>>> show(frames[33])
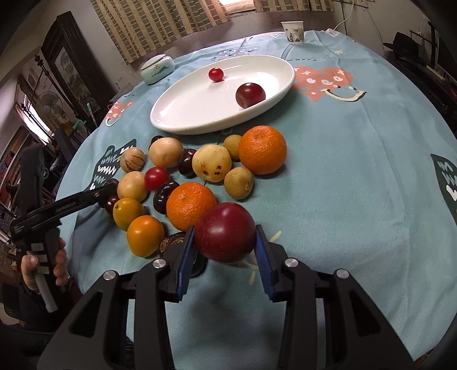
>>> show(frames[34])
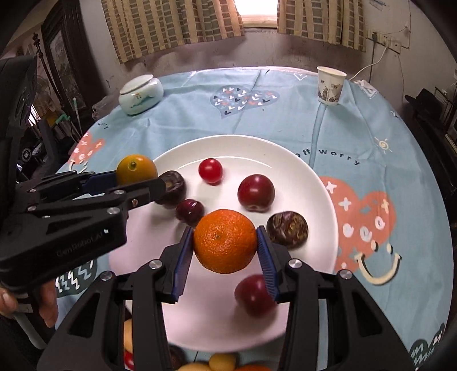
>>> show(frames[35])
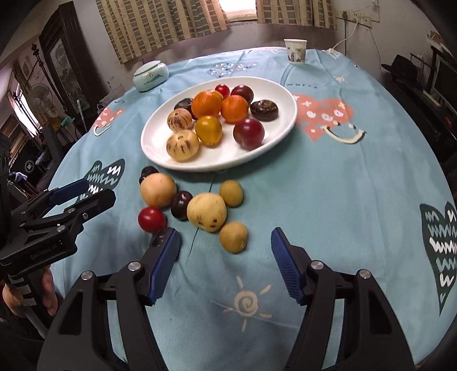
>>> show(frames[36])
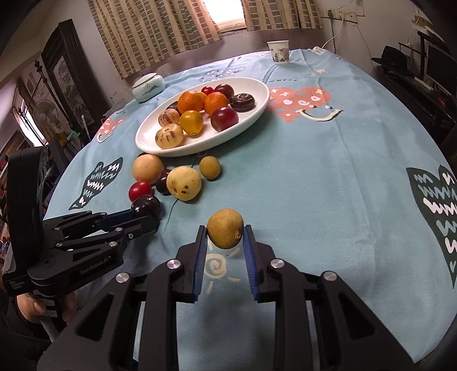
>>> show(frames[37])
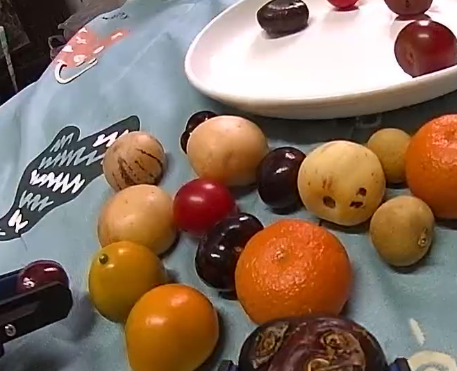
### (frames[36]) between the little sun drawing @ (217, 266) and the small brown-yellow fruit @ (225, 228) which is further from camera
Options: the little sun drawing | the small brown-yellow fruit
the little sun drawing

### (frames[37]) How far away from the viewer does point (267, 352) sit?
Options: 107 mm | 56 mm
107 mm

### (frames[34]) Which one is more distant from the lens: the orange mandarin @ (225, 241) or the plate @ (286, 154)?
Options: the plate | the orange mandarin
the plate

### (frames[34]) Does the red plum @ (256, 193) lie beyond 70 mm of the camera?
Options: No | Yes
Yes

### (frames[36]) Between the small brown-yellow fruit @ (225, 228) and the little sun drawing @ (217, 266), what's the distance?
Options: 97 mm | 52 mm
52 mm

